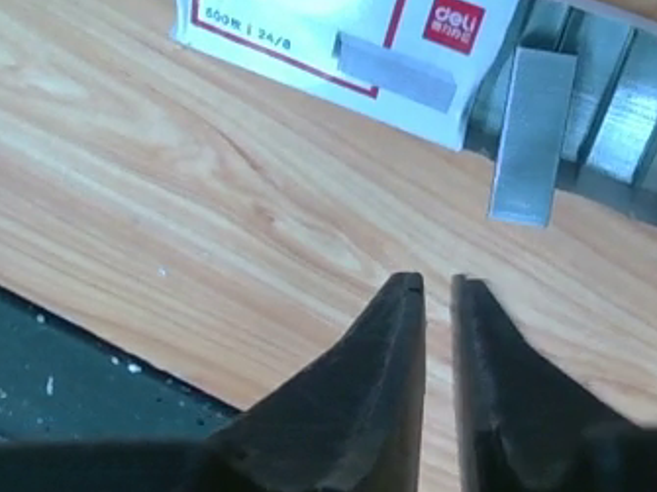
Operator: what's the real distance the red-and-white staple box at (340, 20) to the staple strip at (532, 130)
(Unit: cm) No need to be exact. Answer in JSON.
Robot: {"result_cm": 4}
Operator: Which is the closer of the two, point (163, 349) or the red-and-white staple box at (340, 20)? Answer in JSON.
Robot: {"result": "red-and-white staple box at (340, 20)"}
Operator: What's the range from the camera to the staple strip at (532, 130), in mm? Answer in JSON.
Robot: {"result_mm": 164}
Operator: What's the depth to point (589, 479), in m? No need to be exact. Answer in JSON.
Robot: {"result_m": 0.03}
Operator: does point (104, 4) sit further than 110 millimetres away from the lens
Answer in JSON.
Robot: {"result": true}
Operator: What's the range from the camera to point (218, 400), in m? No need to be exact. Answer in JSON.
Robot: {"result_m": 0.27}
